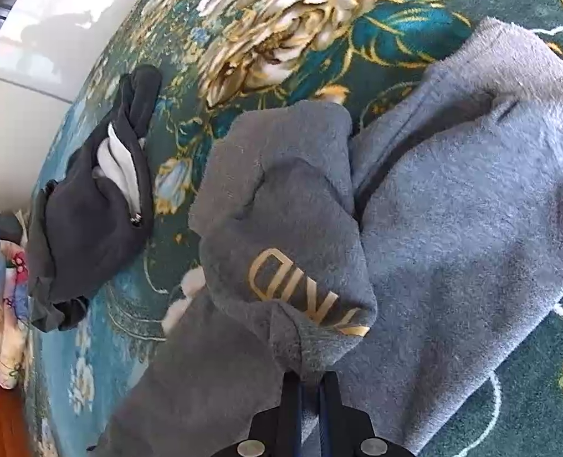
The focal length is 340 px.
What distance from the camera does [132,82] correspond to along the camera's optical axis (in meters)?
0.45

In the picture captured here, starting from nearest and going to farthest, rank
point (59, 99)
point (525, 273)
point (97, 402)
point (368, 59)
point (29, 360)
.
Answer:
point (525, 273)
point (368, 59)
point (97, 402)
point (29, 360)
point (59, 99)

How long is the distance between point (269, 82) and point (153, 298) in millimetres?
225

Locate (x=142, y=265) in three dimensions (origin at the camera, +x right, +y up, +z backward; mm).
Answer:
(-149, -34, -344)

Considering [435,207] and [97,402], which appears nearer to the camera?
[435,207]

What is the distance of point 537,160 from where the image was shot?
0.11 meters

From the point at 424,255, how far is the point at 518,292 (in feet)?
0.15

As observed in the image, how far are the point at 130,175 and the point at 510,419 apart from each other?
43.3 centimetres

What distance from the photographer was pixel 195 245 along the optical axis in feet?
0.92

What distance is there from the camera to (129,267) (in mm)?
368

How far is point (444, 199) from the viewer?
0.13 meters

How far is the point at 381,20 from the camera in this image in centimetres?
21.0

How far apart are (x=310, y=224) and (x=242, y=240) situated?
0.130ft

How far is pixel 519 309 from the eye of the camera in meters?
0.11

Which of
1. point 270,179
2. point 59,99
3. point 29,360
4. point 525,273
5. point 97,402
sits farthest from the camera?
point 59,99

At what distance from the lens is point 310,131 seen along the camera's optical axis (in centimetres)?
17.6

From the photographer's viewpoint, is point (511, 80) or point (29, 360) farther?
point (29, 360)

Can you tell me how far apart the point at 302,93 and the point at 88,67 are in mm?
1611

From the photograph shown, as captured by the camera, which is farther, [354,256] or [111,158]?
[111,158]

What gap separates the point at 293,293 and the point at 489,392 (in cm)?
10.0

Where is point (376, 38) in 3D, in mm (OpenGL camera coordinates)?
(63, 138, -208)

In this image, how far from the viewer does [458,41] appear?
0.542ft

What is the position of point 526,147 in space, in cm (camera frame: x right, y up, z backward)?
(9.5, 3.8, -10.8)
